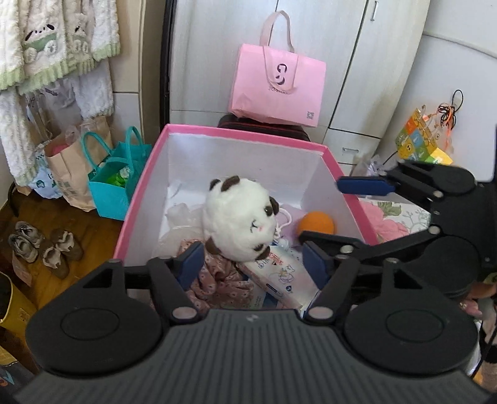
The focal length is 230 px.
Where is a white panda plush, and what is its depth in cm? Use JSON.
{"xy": [239, 215], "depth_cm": 18.9}
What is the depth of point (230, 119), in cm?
83.3
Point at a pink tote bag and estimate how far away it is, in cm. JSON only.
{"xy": [276, 86], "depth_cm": 73.6}
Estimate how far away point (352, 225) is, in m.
0.217
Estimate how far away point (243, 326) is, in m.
0.055
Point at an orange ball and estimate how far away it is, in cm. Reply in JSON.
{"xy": [316, 220], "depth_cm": 24.4}
